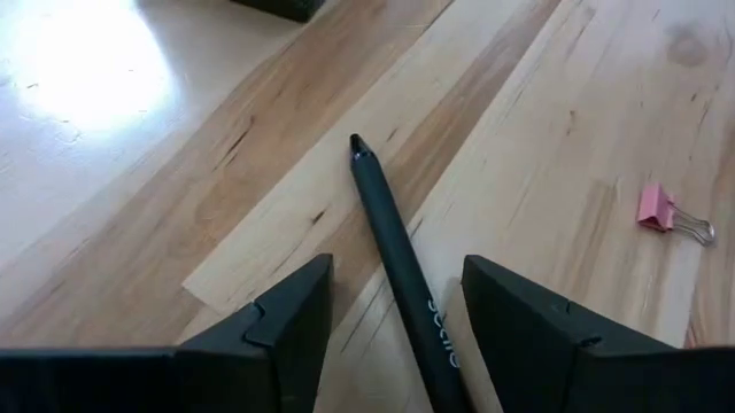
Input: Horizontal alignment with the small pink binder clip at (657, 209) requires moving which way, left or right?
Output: For the small pink binder clip at (657, 209), it's right.
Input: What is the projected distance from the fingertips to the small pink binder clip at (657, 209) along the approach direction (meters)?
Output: Around 0.027 meters forward.
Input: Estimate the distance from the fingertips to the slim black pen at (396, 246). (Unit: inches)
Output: About 0.3 inches from the slim black pen at (396, 246).
